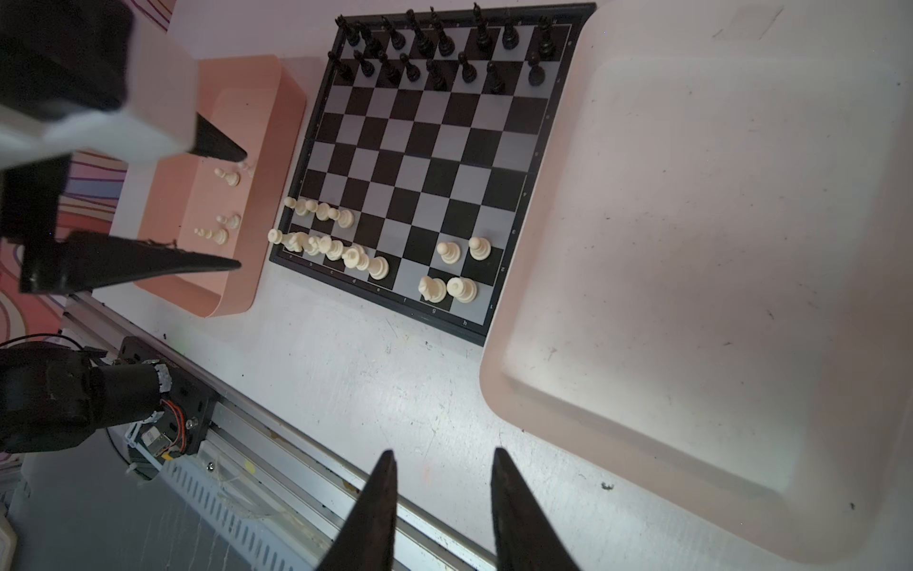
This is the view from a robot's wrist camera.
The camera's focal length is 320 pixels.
How far into the scene is the white tray @ <699, 348>, counting from the camera?
Answer: It's about 20.0 cm away.
what sideways move puts the gripper in line with the board @ <426, 159>?
Answer: About 0.8 cm left, I think.
In the approach direction, what's the distance between the fingertips and the board @ <426, 159>?
Answer: Approx. 22.7 cm.
